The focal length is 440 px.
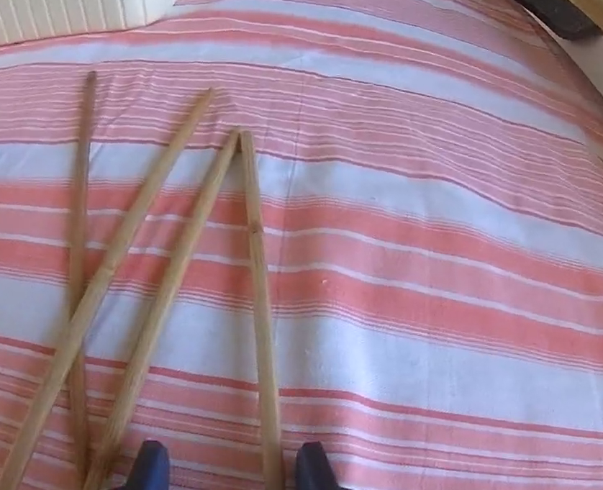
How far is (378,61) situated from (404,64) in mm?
19

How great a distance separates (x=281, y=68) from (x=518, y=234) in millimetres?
158

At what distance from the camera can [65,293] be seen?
0.473ft

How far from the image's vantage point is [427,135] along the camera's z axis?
22.5 centimetres

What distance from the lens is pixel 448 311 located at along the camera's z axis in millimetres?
158

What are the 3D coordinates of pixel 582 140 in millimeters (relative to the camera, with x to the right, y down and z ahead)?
(200, -83, 262)

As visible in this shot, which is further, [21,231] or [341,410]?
[21,231]

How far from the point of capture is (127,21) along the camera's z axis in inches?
10.88

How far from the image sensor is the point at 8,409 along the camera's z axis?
0.372 ft

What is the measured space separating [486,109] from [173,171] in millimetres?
195

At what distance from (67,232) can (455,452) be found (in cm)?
16.6

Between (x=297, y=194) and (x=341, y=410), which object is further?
(x=297, y=194)

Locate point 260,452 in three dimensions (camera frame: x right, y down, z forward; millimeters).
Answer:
(-11, 60, 119)

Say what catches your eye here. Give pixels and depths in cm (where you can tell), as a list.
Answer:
- cutting board [598,11]
- loose group [107,268]: 15.0 cm

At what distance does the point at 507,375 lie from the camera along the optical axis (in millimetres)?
145

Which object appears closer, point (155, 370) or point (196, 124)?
point (155, 370)

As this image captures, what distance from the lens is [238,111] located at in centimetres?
21.9

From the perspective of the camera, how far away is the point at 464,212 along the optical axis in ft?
0.630
